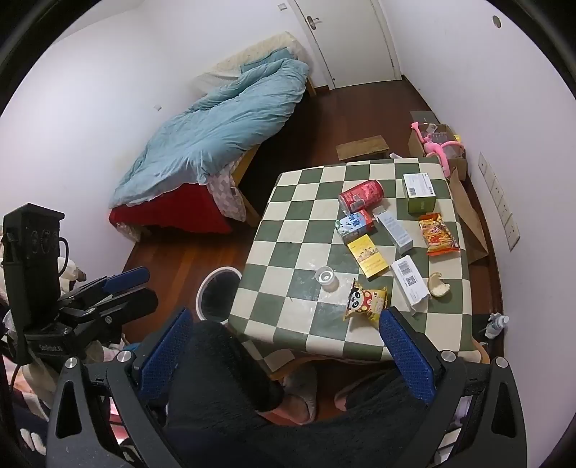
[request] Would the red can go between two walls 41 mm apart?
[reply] No.
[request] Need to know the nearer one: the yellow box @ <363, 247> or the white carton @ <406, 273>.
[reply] white carton
